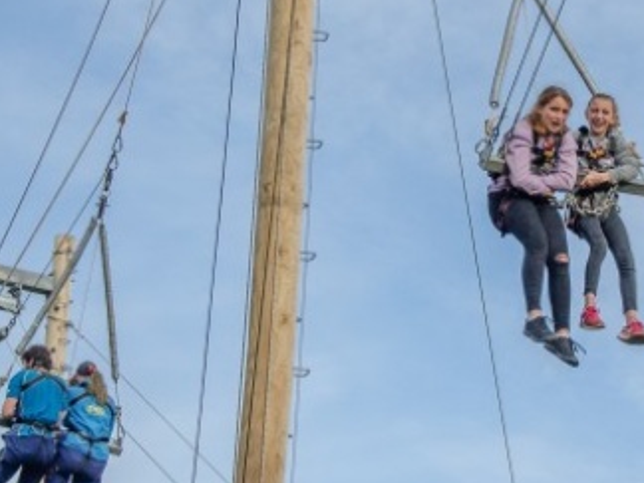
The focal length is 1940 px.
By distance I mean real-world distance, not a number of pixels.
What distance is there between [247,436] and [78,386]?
3.79 meters

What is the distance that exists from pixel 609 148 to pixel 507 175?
29.3 inches

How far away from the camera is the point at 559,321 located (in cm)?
1111

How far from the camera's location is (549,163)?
37.7ft

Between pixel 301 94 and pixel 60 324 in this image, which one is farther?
pixel 60 324

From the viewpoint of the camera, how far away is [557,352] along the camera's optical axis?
1097cm

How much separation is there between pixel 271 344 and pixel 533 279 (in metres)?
1.92

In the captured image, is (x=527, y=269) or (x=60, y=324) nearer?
(x=527, y=269)

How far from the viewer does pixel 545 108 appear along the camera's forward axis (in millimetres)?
11387

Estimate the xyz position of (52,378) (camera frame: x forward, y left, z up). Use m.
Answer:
(13.22, 1.81, -0.93)

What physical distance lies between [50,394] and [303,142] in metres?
3.53

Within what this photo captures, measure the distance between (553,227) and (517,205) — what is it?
0.81ft

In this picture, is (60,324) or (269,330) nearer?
(269,330)

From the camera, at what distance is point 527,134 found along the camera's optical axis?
449 inches

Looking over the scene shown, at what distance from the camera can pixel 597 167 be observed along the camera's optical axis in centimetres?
1159

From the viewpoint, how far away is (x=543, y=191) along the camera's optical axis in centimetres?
1134

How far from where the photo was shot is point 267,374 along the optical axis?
989cm

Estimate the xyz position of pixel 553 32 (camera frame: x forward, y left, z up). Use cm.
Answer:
(1209, -145, 131)

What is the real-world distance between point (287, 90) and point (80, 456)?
3.73 metres

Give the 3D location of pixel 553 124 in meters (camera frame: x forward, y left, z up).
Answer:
(11.43, -1.37, 0.70)

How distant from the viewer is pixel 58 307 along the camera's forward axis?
1647 centimetres
